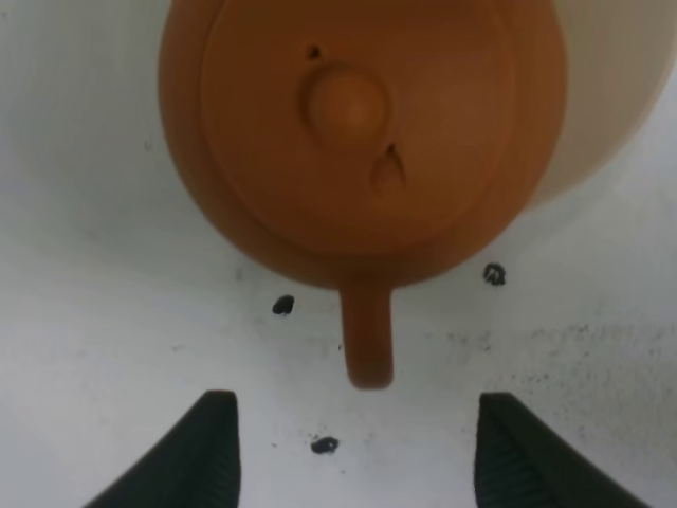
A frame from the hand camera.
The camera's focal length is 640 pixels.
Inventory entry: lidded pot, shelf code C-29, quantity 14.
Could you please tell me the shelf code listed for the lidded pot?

The shelf code listed for the lidded pot is C-29.

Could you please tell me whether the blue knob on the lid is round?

It's round, but orange-brown, not blue.

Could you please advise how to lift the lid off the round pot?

Gently grip the knob in the middle of the lid and lift it straight up.

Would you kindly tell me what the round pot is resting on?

The round pot is resting on a white surface with dark marks.

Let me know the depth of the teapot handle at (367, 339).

approximately 14.2cm

